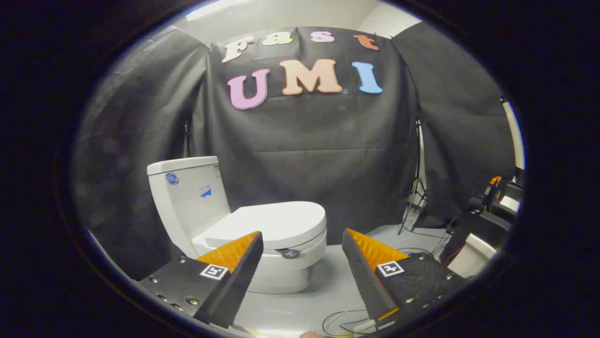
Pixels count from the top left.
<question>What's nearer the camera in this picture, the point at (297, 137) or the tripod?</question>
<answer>the point at (297, 137)</answer>
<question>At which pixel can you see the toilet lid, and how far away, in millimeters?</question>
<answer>(274, 222), 437 millimetres</answer>
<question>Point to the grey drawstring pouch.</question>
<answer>can't see any grey drawstring pouch</answer>
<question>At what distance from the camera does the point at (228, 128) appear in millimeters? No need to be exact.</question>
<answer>880 millimetres</answer>
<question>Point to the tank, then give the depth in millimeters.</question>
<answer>(188, 197), 444 millimetres</answer>
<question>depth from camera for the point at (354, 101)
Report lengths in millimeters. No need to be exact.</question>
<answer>778 millimetres</answer>
